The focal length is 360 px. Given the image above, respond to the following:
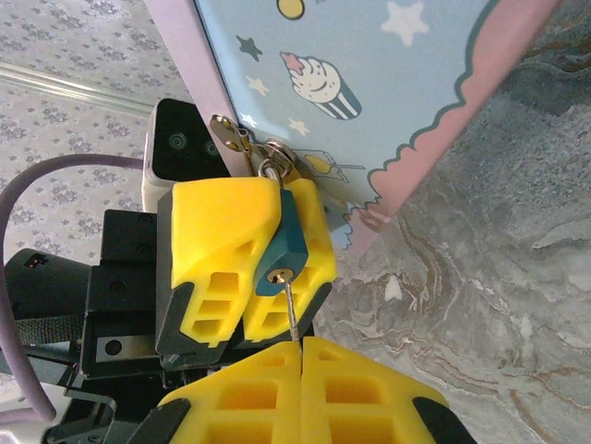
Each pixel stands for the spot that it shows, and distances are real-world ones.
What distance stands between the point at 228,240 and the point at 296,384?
0.038 m

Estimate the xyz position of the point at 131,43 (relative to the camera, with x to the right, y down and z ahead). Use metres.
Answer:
(-0.306, -0.329, 0.659)

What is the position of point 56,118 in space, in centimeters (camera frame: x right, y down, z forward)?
(-52.5, -22.4, 77.9)

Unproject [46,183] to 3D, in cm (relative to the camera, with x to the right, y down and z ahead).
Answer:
(-52.1, -7.9, 74.1)

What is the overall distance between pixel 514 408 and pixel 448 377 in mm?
40

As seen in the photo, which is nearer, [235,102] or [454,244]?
[235,102]

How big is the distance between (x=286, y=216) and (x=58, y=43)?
807 millimetres

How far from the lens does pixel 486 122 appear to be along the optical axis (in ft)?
0.623

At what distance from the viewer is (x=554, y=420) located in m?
0.129

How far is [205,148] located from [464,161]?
14.0 cm

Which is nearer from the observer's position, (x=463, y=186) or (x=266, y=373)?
(x=266, y=373)

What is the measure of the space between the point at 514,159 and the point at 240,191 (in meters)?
0.138

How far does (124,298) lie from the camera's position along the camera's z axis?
13.7cm

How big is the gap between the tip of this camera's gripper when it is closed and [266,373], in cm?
2.1

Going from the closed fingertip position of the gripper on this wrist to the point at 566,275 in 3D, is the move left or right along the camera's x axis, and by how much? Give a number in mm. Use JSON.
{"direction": "right", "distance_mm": 100}

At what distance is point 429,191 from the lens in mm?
227

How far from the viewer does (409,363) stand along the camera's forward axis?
0.215m

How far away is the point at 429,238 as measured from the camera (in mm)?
219

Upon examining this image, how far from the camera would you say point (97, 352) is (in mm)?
128

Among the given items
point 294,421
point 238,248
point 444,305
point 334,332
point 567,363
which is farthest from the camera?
point 334,332

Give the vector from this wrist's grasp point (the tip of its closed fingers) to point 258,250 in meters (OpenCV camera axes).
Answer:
(-0.011, -0.028, 0.001)

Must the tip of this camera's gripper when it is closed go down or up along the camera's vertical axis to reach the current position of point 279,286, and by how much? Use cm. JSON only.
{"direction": "up", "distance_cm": 1.7}

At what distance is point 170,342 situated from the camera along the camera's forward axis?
115 mm

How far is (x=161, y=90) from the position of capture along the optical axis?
78.8 cm

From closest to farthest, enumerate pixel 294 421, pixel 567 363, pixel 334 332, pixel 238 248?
pixel 294 421 < pixel 238 248 < pixel 567 363 < pixel 334 332

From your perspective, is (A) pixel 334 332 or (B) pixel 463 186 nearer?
(B) pixel 463 186

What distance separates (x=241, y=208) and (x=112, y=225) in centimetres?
8.1
